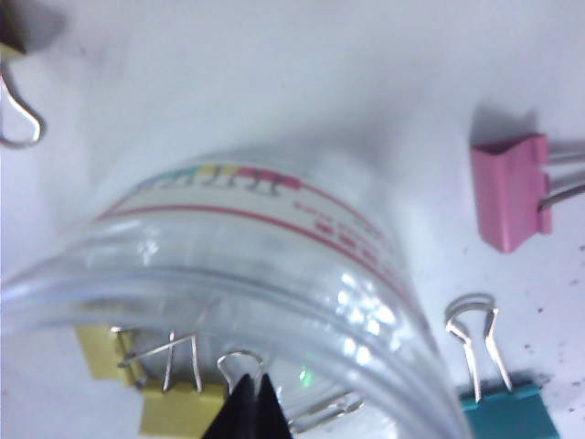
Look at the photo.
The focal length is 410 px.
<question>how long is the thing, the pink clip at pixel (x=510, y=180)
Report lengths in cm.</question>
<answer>2.5 cm.</answer>
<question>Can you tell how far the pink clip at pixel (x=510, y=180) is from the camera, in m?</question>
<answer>0.097 m.</answer>
